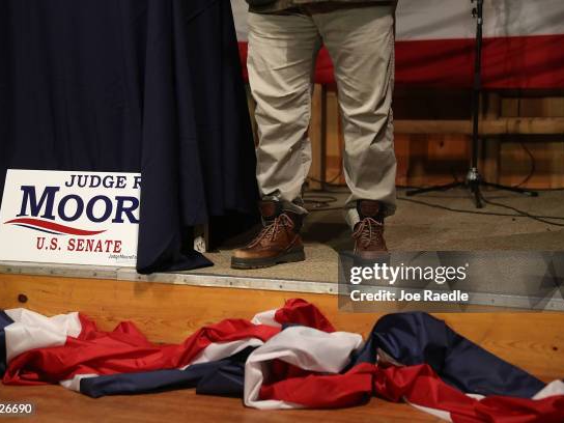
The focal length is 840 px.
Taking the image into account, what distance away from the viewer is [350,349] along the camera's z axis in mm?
1758

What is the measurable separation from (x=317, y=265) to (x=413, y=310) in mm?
313

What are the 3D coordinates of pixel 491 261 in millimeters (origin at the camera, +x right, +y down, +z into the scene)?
(492, 118, 1962)

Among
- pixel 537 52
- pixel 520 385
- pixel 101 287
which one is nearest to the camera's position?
pixel 520 385

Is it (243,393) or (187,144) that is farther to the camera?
(187,144)

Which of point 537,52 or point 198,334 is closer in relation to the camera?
point 198,334

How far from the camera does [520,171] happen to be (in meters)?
3.66

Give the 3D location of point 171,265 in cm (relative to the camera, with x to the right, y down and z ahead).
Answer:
(-27, 13, 204)

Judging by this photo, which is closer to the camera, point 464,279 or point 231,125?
point 464,279

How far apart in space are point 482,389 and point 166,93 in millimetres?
1009

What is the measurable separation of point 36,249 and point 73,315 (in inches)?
8.2

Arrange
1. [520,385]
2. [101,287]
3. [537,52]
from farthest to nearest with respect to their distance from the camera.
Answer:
[537,52], [101,287], [520,385]

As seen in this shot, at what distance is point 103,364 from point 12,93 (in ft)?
2.71

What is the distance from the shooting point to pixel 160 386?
1747 millimetres

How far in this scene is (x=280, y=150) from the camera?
2125 millimetres

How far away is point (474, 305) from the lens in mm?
1814

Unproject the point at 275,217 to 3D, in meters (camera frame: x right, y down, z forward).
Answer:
(-0.02, 0.01, 2.14)

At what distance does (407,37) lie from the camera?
11.5 ft

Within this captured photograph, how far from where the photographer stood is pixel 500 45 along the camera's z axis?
3.40 m

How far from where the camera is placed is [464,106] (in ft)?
12.1

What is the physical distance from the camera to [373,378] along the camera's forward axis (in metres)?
1.72

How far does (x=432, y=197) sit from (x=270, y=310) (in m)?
1.60

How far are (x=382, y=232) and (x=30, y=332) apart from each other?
0.87 meters
